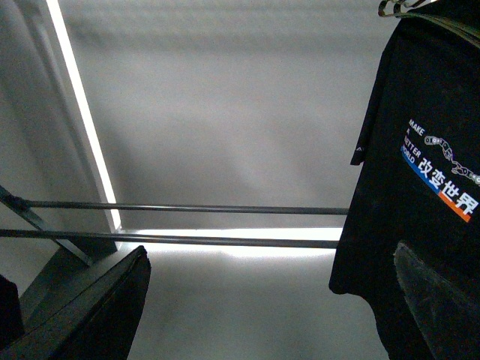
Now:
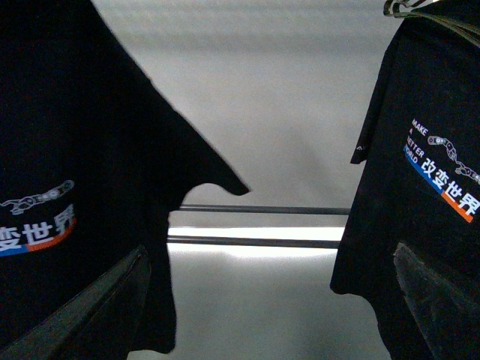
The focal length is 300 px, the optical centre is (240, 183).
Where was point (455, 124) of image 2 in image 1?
[452, 124]
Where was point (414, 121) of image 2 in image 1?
[411, 122]
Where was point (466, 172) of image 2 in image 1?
[462, 171]
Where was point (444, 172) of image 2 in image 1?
[440, 172]
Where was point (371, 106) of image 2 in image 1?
[369, 106]
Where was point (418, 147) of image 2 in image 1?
[415, 147]
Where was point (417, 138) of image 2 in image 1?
[414, 138]
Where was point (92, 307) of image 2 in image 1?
on the gripper
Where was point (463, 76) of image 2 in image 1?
[459, 76]
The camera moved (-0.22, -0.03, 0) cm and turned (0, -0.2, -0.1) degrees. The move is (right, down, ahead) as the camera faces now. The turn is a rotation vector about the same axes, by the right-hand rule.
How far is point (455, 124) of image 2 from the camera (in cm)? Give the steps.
In image 1: (452, 124)
Lens distortion: small
Corrected for the turn = (452, 124) rotated by (0, 0.2, 0.1) degrees = (454, 124)
Disparity in x = 454 − 455 = -1 px, too small to triangulate
Depth by eye ≈ 48.5 cm
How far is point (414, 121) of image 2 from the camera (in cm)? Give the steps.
In image 1: (411, 122)
Lens distortion: small
Corrected for the turn = (411, 122) rotated by (0, 0.2, 0.1) degrees = (412, 122)
Disparity in x = 412 − 414 = -2 px, too small to triangulate
Depth by eye ≈ 57.6 cm
